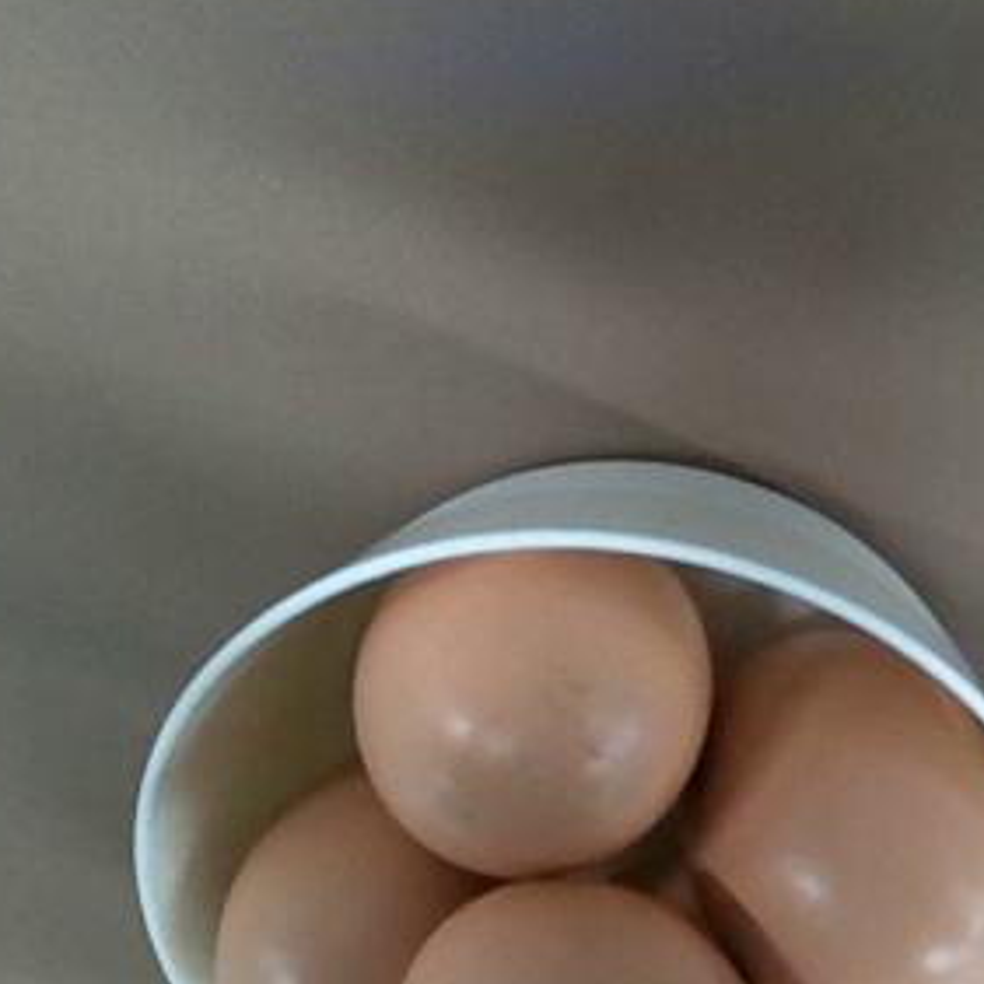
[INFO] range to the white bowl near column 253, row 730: 175 mm
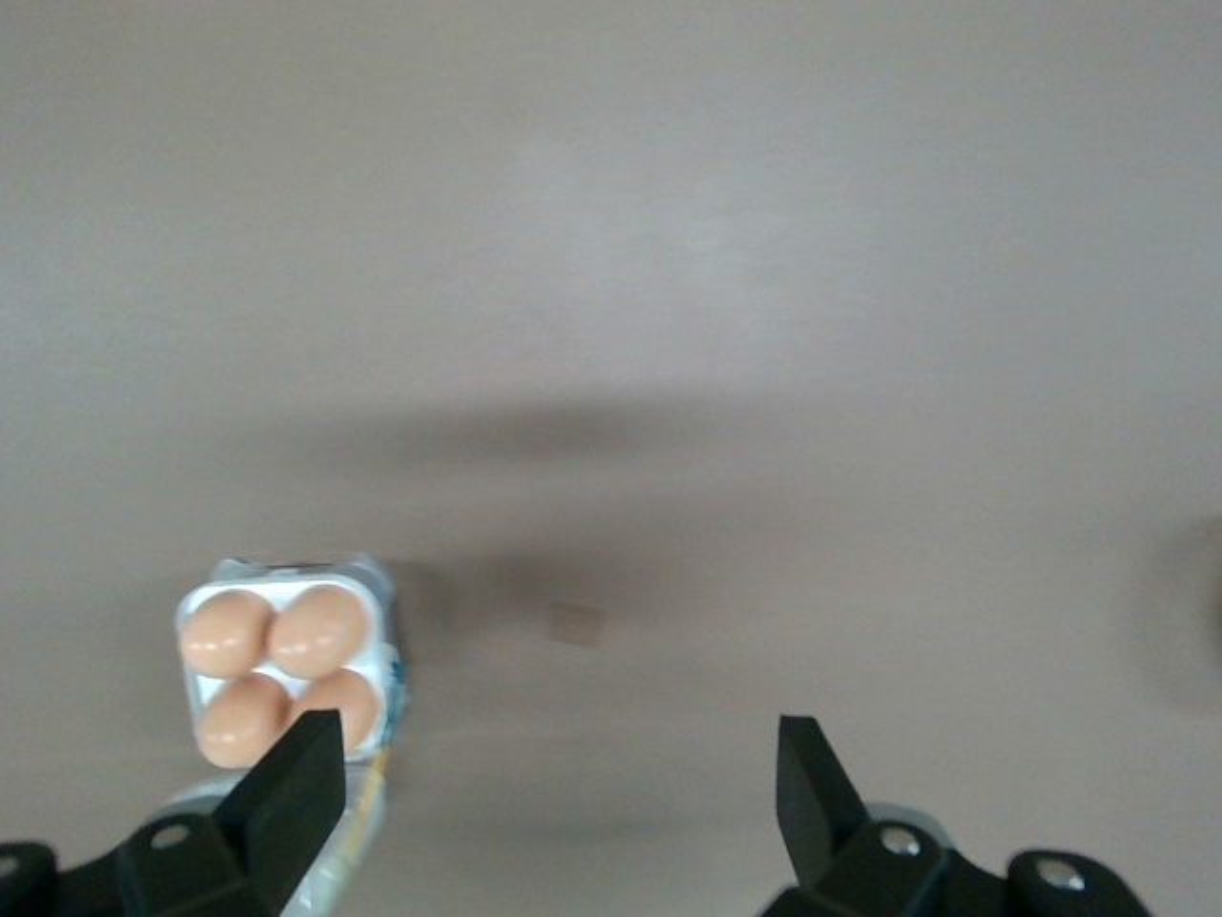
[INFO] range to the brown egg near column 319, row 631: 355 mm
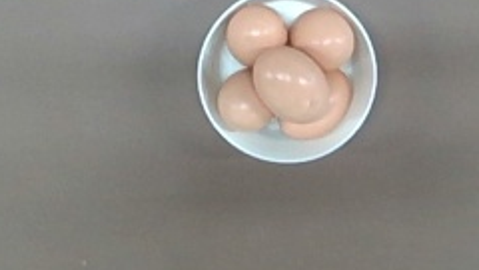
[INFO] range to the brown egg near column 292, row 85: 482 mm
